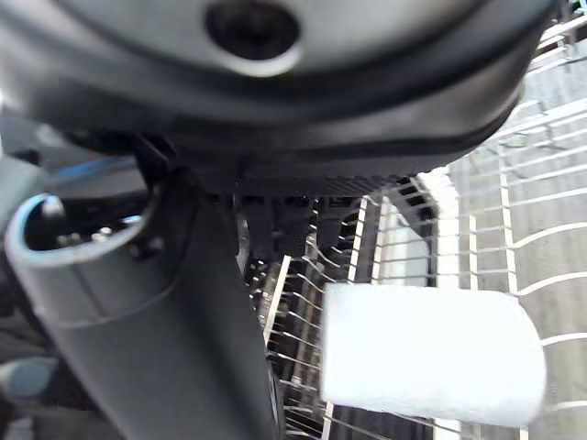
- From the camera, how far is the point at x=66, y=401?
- 157 mm
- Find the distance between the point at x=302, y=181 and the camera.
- 79 mm
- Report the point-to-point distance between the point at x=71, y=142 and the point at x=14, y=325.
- 153 mm
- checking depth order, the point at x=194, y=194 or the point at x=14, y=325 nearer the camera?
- the point at x=194, y=194
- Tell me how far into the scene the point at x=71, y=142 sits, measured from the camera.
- 51 mm
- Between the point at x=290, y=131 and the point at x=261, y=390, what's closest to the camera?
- the point at x=290, y=131
